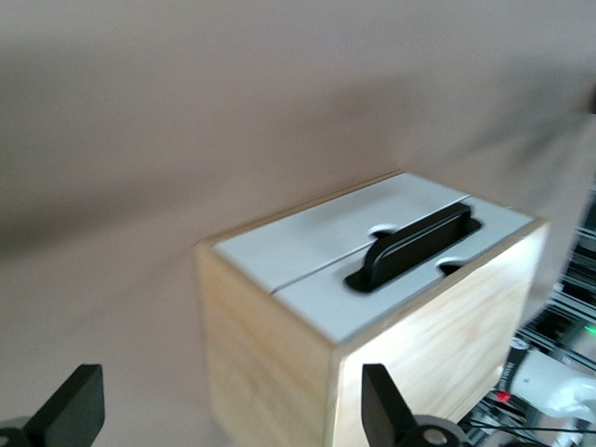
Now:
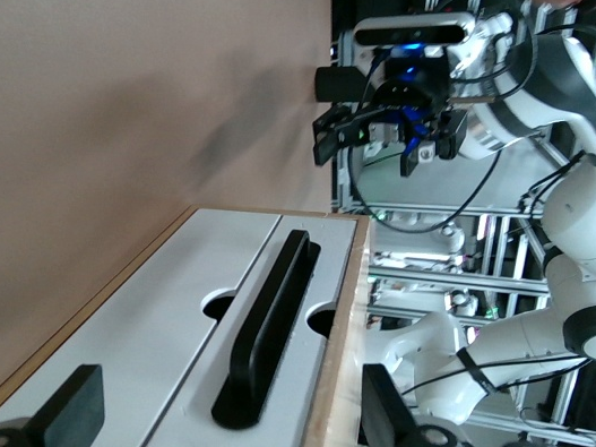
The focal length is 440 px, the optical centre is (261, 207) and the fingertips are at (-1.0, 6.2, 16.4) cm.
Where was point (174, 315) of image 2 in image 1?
[350, 228]
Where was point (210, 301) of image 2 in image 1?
[377, 231]
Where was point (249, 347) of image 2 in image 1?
[376, 253]
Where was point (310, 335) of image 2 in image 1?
[432, 272]
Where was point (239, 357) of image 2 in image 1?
[369, 256]
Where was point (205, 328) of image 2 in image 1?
[364, 242]
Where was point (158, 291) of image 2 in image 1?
[346, 212]
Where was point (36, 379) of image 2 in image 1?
[256, 230]
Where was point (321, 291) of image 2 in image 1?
[461, 251]
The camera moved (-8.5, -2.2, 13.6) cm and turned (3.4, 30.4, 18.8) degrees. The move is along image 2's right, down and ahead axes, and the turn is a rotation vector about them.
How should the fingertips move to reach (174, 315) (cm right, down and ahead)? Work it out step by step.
In image 1: (350, 228)
Lens distortion: small
Without the rotation = (350, 228) rotated by (-3.4, -30.4, -18.8) degrees = (121, 264)
Parallax in x = 121 - 174 = -53 px
Pixels from centre = 121 - 261 = -140 px
Depth = (focal length * move right - pixels from centre * move ahead) / parallax = (440 * (-8.5) - (-140) * 13.6) / (-53) = (-3740 - (-1904)) / (-53) = -1836 / (-53) = 34.6 cm
Right of the camera = (x - centre x) * depth / focal length = (174 - 261) * 34.6 / 440 = -6.8 cm
Down from the camera = (y - centre y) * depth / focal length = (315 - 207) * 34.6 / 440 = 8.5 cm
From the fingertips = (right, down, depth) - fingertips = (-6.8, 8.5, 34.6) - (-1.0, 6.2, 16.4) = (-5.8, 2.3, 18.2) cm
Is that point where the fingertips would close? no
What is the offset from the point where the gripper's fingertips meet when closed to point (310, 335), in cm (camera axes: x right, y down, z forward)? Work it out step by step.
In image 1: (432, 272)
Lens distortion: small
Without the rotation = (432, 272) rotated by (-3.4, -30.4, -18.8) degrees = (210, 276)
Parallax in x = 210 - 310 = -100 px
Pixels from centre = 210 - 261 = -51 px
Depth = (focal length * move right - pixels from centre * move ahead) / parallax = (440 * (-8.5) - (-51) * 13.6) / (-100) = (-3740 - (-693.6)) / (-100) = -3046.4 / (-100) = 30.5 cm
Right of the camera = (x - centre x) * depth / focal length = (310 - 261) * 30.5 / 440 = 3.4 cm
Down from the camera = (y - centre y) * depth / focal length = (335 - 207) * 30.5 / 440 = 8.9 cm
From the fingertips = (right, down, depth) - fingertips = (3.4, 8.9, 30.5) - (-1.0, 6.2, 16.4) = (4.4, 2.7, 14.1) cm
Is that point where the fingertips would close? no
